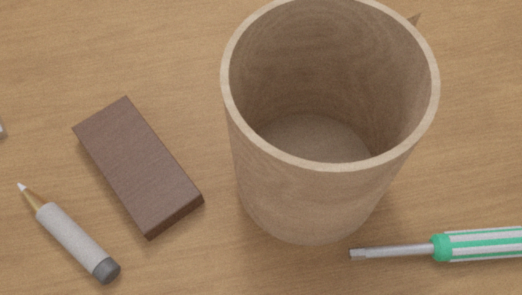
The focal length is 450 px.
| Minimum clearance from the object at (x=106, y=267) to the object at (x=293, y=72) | 0.094 m |
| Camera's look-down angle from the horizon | 64° |
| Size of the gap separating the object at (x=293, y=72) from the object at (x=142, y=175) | 0.026 m |
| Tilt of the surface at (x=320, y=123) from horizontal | 0° |
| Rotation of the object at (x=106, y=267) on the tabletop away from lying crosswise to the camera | 40° |
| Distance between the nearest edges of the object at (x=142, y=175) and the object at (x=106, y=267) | 0.024 m |
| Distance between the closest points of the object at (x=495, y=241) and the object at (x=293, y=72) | 0.009 m |
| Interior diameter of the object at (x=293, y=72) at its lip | 0.099 m |
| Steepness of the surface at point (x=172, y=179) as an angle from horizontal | 0° |
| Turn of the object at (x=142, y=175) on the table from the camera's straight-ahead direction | 36° |
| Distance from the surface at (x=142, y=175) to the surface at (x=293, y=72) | 0.129 m |
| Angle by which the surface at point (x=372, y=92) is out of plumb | 0° |
